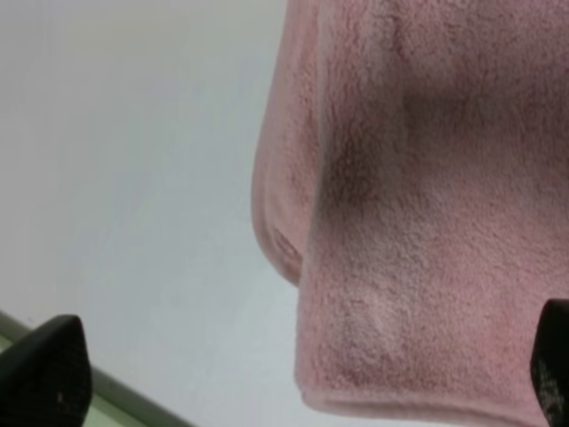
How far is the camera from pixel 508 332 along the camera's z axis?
0.17 m

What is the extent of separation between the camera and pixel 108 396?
0.29 metres

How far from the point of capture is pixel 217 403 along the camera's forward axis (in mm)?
256

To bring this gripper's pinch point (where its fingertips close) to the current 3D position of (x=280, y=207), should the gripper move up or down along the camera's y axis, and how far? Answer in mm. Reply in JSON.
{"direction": "up", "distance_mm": 34}

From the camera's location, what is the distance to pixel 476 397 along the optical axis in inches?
6.68

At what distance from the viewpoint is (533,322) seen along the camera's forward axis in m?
0.16

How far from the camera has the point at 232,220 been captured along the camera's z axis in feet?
0.77

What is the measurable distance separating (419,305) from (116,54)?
0.555ft

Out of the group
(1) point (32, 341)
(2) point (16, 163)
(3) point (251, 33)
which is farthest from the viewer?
(2) point (16, 163)

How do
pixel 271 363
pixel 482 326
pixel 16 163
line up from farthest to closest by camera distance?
1. pixel 16 163
2. pixel 271 363
3. pixel 482 326

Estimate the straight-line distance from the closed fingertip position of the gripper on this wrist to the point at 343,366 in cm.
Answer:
5.4

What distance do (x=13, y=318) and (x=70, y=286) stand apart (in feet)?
0.17

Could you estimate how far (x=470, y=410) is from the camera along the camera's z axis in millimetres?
170

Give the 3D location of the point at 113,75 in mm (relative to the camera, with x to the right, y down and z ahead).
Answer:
(-79, -64, 244)

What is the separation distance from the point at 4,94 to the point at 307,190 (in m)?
0.17

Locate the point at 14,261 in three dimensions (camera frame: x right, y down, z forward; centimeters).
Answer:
(-14.9, 2.4, 29.5)

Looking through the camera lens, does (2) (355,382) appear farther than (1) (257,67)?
No

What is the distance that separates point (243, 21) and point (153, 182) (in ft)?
0.27

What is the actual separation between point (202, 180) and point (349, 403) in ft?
0.37

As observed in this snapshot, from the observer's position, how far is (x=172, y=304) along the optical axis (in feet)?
0.84

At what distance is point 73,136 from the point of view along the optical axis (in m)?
0.26

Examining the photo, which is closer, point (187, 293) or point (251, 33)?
point (251, 33)

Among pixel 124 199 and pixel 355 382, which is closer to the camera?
pixel 355 382

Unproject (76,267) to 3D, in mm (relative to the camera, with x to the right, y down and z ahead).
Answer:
(-109, 25, 277)

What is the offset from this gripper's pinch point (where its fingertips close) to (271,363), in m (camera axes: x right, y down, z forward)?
(-0.011, 0.034, 0.116)

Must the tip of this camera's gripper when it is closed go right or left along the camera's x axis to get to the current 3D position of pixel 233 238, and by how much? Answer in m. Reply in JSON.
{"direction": "left", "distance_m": 0.028}

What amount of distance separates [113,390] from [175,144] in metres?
0.14
